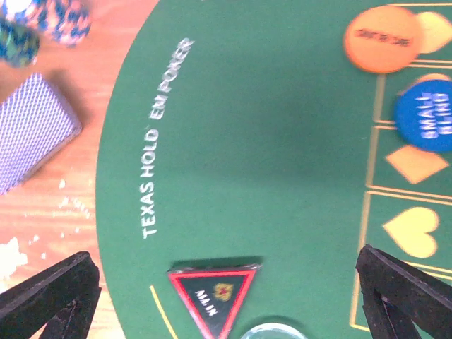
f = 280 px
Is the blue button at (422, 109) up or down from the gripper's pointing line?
To aim directly at the blue button at (422, 109), the end effector must shift, in its own frame, up.
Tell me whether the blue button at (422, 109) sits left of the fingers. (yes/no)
no
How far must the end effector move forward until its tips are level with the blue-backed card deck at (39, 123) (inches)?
Around 5.8 in forward.
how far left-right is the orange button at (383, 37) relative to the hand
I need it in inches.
Something like 4.3 in right.
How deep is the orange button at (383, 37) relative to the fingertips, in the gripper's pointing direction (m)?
0.143 m along the approach axis.
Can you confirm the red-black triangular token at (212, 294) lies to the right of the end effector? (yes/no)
no
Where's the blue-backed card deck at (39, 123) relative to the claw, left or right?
Left, that's it.
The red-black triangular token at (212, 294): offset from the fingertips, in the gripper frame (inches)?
Move 0.4 in left, 3.5 in down and 2.4 in forward.
